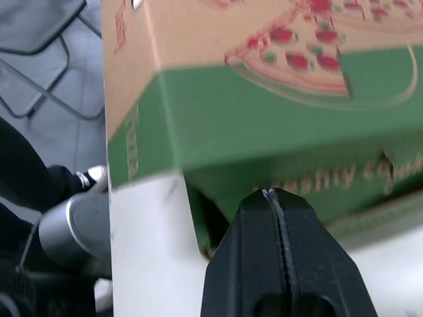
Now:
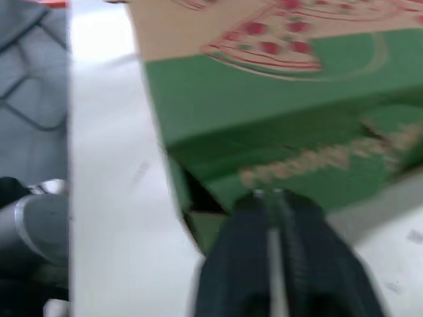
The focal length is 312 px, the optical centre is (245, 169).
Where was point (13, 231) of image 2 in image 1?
[66, 230]
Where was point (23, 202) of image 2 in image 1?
[71, 203]
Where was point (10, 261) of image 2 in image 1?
[63, 257]
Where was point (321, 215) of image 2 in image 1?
on the gripper
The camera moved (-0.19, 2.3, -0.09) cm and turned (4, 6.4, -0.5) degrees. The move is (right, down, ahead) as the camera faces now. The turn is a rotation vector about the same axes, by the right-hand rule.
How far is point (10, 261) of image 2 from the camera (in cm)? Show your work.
In image 1: (63, 257)
Lens distortion: small
Corrected for the turn = (63, 257) rotated by (-4, -6.4, 0.5) degrees = (7, 287)
Disparity in y = 287 - 261 = 26 px
Pixels from centre = 287 - 169 = 118 px
Depth = (focal length * move down - pixels from centre * move ahead) / disparity = (312 * 2.3 - 118 * (-0.09)) / 26 = (717.6 - (-10.62)) / 26 = 728.22 / 26 = 28.0 cm
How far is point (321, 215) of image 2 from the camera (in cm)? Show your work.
In image 1: it moves with the camera, so can't triangulate
Estimated depth ≈ 8.5 cm
